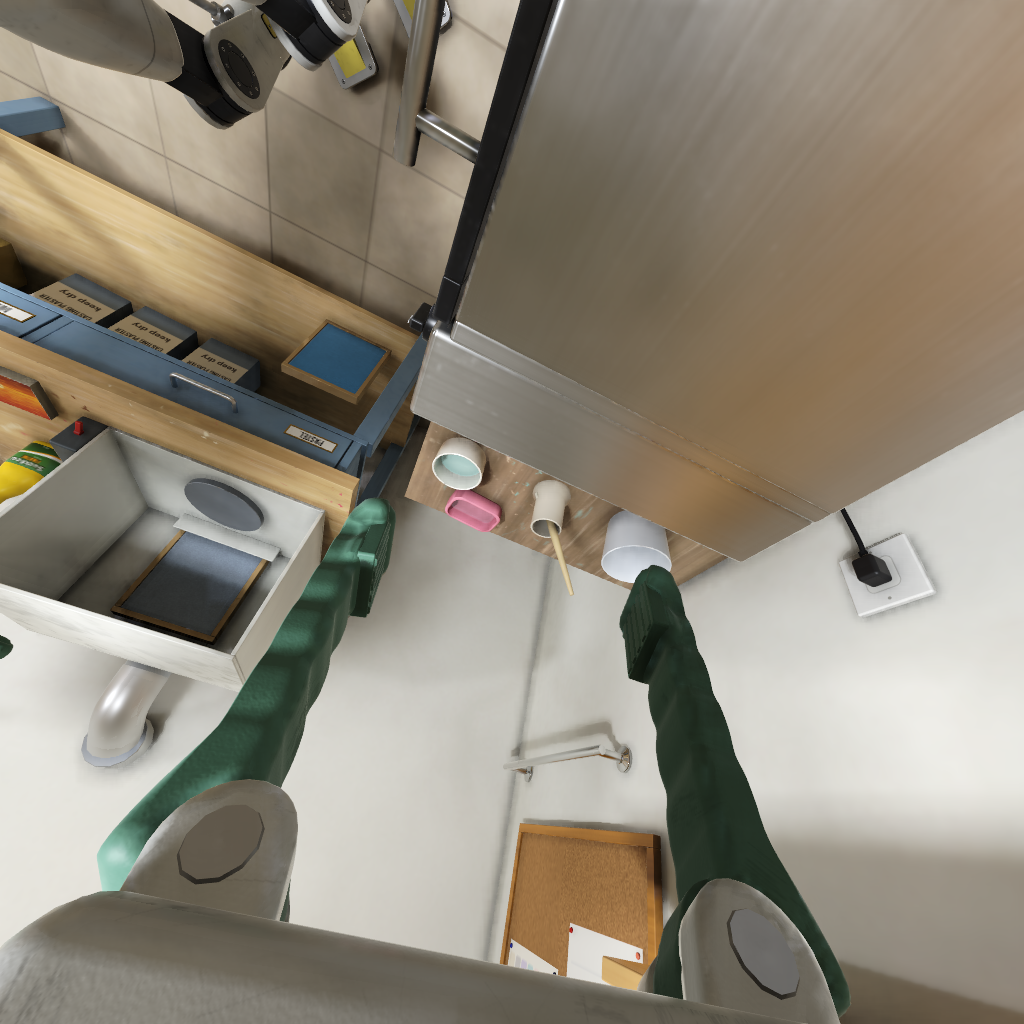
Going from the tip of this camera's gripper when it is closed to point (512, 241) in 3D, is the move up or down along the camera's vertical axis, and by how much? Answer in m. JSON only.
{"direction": "up", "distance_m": 0.166}

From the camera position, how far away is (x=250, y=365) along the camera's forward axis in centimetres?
142.0

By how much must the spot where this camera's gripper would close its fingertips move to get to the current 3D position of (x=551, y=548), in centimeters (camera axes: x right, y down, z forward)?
(8.3, 5.3, 69.6)

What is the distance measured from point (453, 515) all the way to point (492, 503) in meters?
0.082

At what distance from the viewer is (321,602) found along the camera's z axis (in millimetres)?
110

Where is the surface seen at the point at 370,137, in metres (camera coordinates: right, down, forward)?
(-0.373, -0.988, 1.098)

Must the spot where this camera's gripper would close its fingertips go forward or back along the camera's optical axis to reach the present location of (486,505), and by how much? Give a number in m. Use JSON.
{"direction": "forward", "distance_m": 0.597}

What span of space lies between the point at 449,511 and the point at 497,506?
0.309ft

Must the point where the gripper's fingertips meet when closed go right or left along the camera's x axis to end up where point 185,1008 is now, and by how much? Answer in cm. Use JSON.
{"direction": "left", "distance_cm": 2.8}

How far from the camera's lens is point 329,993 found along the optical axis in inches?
1.53

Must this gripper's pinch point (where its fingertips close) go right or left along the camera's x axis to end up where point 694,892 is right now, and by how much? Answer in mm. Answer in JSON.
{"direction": "right", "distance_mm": 31}

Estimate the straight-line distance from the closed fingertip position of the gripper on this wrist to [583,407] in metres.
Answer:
0.157

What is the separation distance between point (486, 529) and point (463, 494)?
0.097 m

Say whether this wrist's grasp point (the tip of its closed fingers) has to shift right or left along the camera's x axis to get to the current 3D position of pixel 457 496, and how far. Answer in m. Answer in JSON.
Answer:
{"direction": "left", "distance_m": 0.099}

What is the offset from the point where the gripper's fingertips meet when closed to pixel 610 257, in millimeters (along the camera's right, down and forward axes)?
(51, -156, 41)

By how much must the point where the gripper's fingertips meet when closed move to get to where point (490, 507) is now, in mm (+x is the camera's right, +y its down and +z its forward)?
(-40, -32, 600)

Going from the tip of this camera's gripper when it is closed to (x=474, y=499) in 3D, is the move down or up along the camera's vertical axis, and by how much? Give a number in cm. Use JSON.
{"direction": "up", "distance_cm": 4.6}

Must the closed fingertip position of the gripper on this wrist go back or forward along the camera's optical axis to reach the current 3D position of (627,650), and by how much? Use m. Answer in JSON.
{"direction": "back", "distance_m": 0.019}

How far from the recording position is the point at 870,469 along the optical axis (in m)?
0.283

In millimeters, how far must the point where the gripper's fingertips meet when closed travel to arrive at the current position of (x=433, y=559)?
1378
